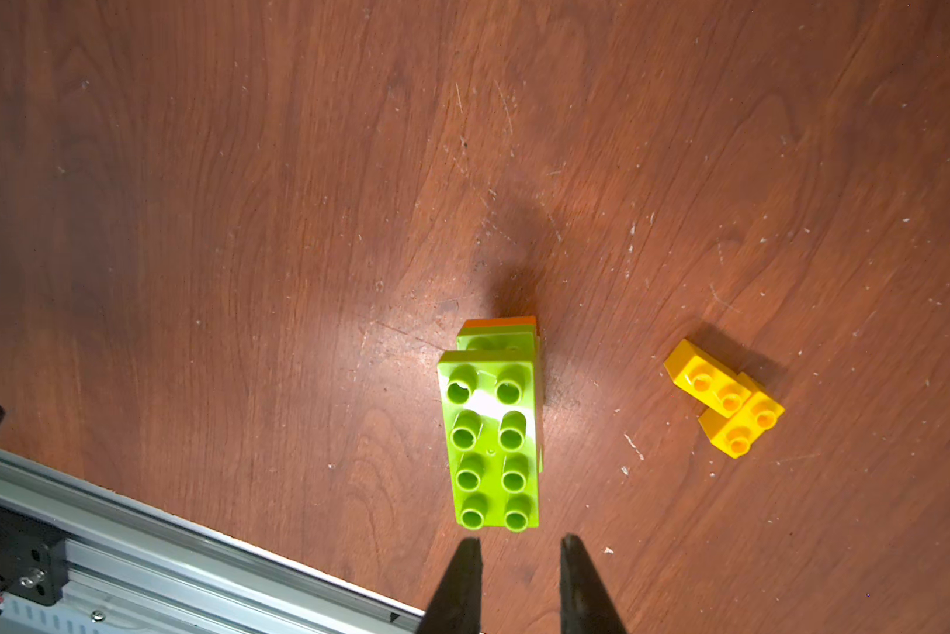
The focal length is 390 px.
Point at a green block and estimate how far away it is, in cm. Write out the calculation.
Pixel: (486, 379)
Edge pixels: (485, 350), (504, 526)
Size in pixels = √((504 - 485)² + (526 - 350)²) = 177 px
True size ≈ 6.6 cm
Depth = focal length · true size / size in pixels = 390 · 6.6 / 177 = 14.5 cm
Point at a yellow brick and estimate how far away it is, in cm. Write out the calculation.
Pixel: (700, 375)
Edge pixels: (695, 397), (718, 362)
Size in pixels = √((718 - 695)² + (397 - 362)²) = 42 px
True size ≈ 1.8 cm
Depth = focal length · true size / size in pixels = 390 · 1.8 / 42 = 16.7 cm
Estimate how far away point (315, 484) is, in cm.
24.5
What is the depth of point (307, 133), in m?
0.177
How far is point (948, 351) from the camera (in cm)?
18.5
